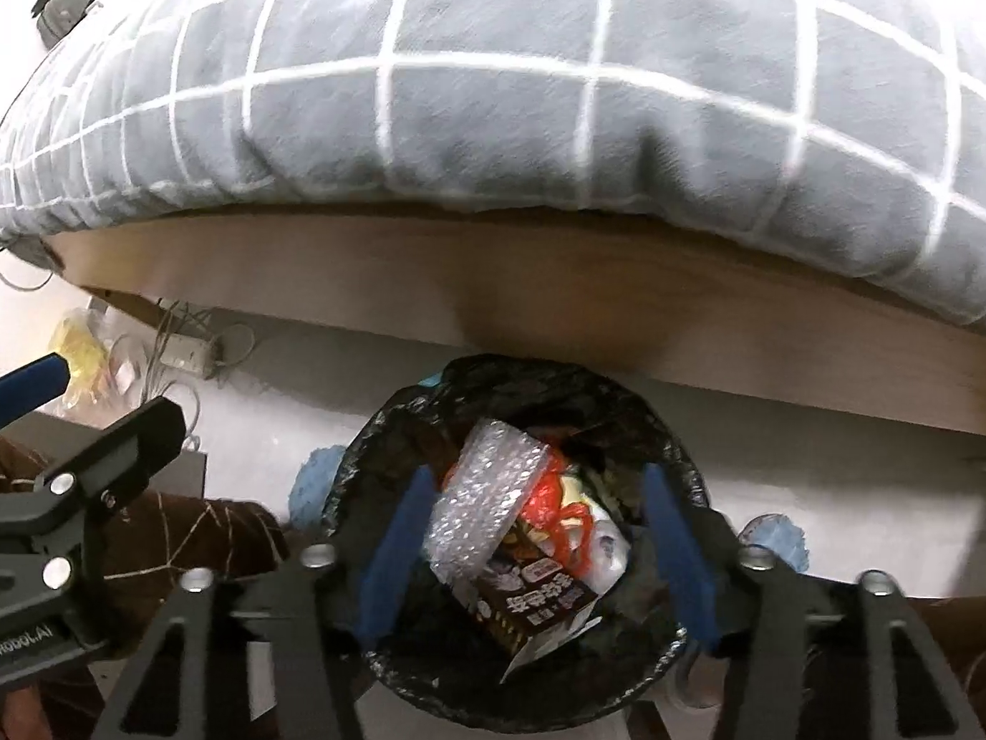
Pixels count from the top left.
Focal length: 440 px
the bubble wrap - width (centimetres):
6.5
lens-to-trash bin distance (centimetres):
28.1
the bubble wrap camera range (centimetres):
36.6
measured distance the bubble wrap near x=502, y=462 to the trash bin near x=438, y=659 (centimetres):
17.7
